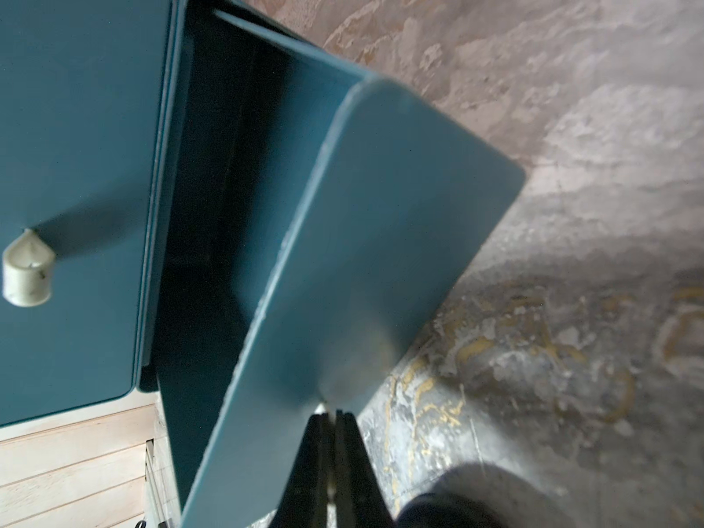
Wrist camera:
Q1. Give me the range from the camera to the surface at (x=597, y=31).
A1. 3.0 inches.

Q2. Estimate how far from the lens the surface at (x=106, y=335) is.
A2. 5.3 inches.

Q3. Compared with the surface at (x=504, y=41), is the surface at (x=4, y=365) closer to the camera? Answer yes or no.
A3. No.

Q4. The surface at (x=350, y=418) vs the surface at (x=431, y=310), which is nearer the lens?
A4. The surface at (x=350, y=418).

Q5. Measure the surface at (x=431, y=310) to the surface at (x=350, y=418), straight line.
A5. 1.7 inches.

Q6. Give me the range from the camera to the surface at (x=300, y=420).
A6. 3.9 inches.

